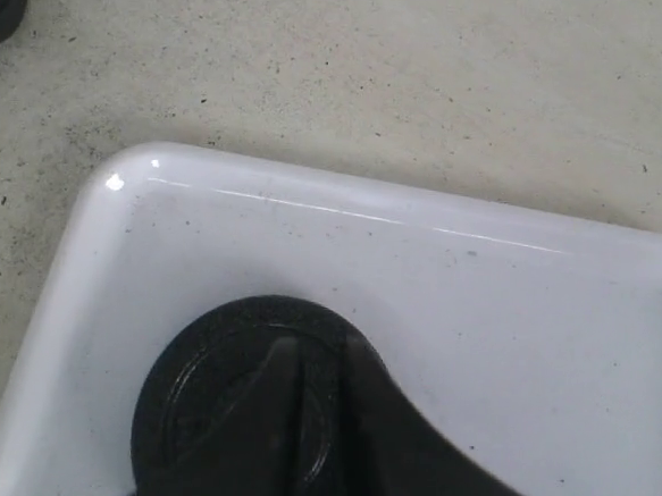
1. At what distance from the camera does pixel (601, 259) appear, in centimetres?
About 22 centimetres.
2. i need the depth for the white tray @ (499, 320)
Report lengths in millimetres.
I'd estimate 217 millimetres.
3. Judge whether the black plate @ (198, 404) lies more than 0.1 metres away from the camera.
Yes
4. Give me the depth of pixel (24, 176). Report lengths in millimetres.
Close to 237 millimetres.
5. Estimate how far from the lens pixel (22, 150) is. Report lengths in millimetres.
I'd say 240 millimetres.
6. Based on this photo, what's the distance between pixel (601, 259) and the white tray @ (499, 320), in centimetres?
Around 5 centimetres.
